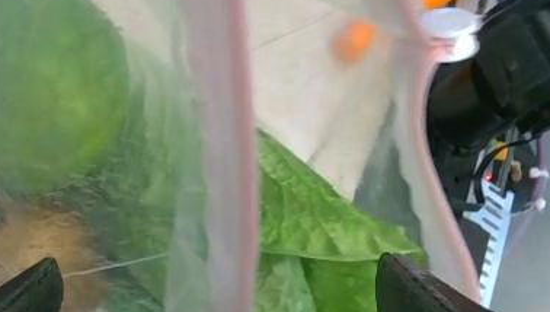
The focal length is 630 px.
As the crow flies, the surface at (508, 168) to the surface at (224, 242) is 476 millimetres.
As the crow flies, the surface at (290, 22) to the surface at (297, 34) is 11 millimetres.
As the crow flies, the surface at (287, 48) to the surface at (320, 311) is 336 millimetres.
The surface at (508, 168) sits 552 millimetres from the camera.
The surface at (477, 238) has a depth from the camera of 506 millimetres.
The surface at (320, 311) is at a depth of 194 millimetres.
